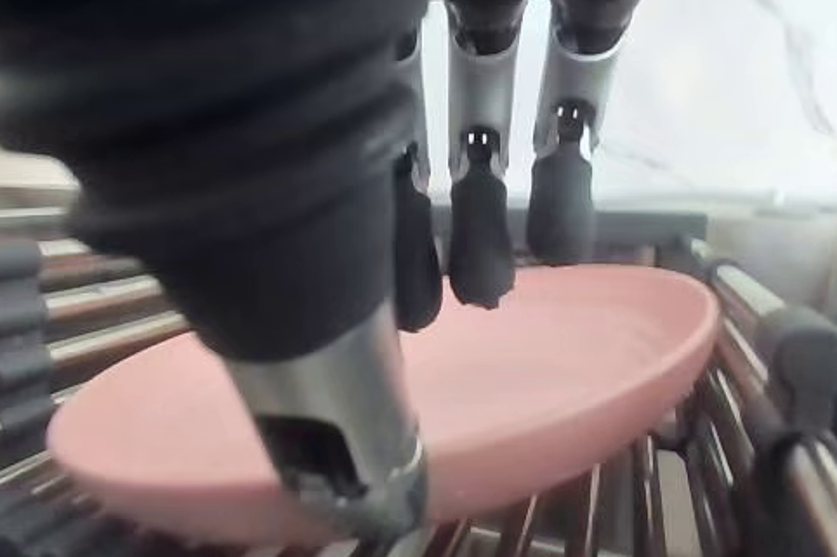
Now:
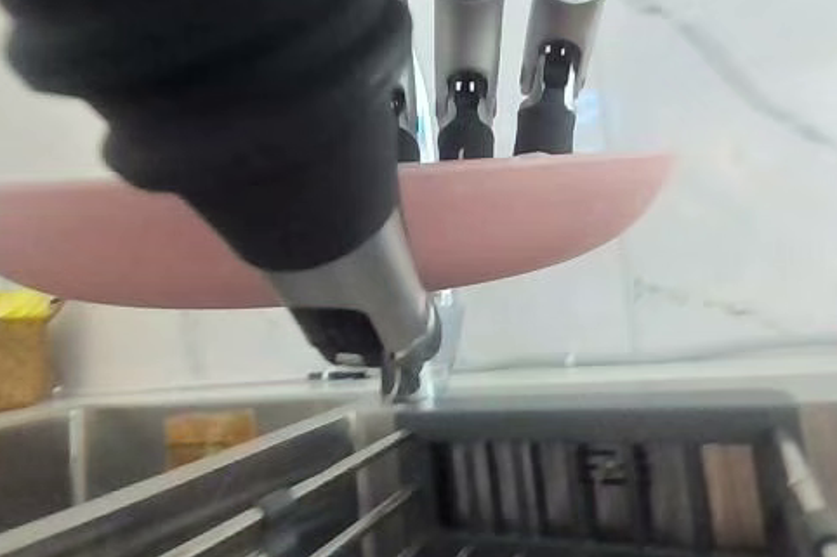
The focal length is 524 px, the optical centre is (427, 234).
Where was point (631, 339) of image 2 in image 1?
hidden
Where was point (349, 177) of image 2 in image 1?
on the gripper
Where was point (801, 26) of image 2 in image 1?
out of view
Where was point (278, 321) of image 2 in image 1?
hidden
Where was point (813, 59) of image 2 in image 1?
out of view
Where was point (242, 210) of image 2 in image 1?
on the gripper
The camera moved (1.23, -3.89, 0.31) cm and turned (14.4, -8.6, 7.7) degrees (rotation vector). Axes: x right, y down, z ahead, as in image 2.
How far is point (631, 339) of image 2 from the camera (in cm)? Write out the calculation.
In image 1: hidden, so can't triangulate
Estimated depth: about 41.6 cm
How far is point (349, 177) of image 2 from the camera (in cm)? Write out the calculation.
In image 1: it moves with the camera, so can't triangulate
Estimated depth: about 6.6 cm
